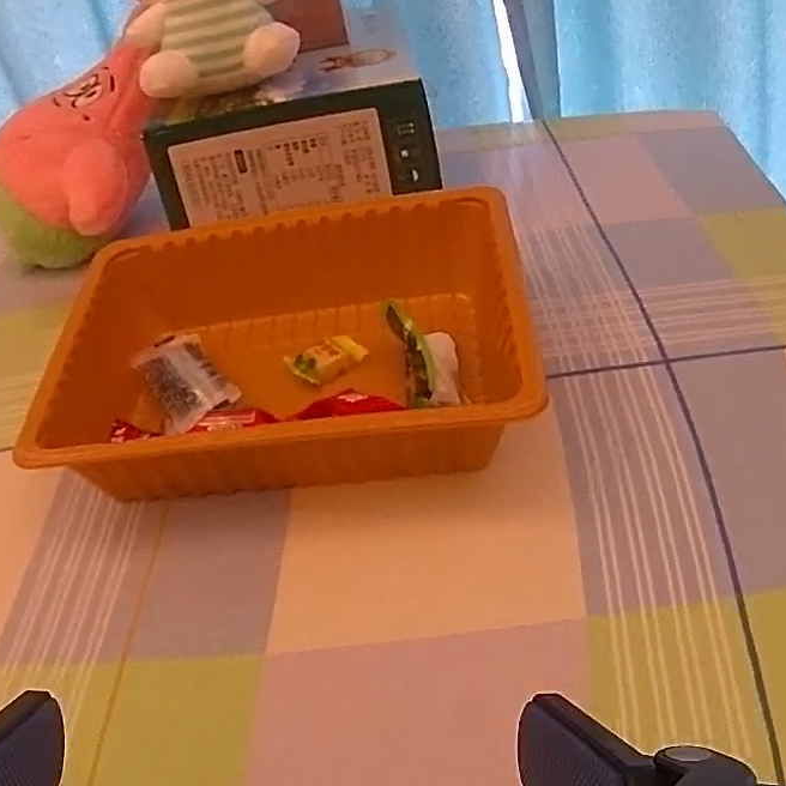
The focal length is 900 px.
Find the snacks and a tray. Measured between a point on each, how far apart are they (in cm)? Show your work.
Snacks: pixel (325, 361), depth ≈ 53.3 cm
Tray: pixel (295, 223), depth ≈ 55.5 cm
Gap across the image ≈ 9.4 cm
Depth gap = 55.5 - 53.3 = 2.2 cm
Straight-line distance = √(gap across the image² + depth gap²) = √(9.4² + 2.2²) = 9.7 cm
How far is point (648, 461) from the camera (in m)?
0.439
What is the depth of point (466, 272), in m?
0.555
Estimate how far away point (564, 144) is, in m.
0.724
